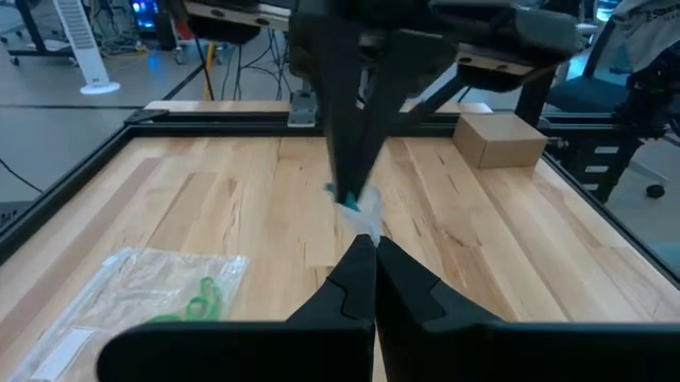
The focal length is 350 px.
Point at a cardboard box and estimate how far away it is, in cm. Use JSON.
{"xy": [499, 139], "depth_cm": 53.6}
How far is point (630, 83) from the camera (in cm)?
67.1
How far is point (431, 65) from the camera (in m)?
0.151
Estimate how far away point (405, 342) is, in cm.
6.9
